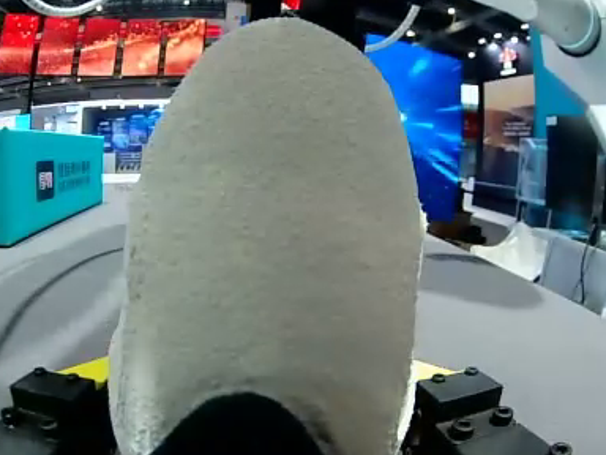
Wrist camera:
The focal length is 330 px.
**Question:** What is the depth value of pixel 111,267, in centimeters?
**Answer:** roughly 27.3 cm

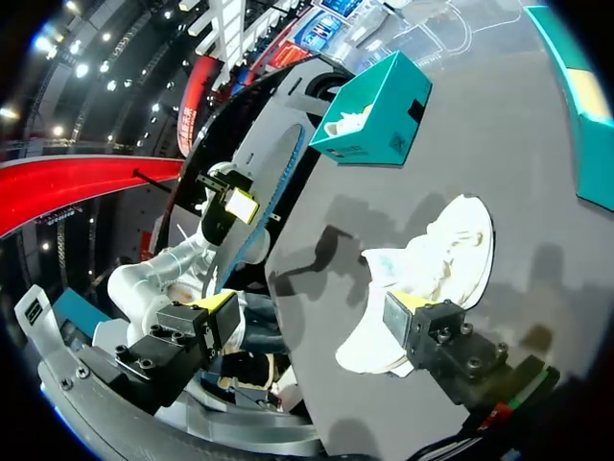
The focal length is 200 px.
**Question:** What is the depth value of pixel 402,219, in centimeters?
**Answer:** roughly 38.3 cm

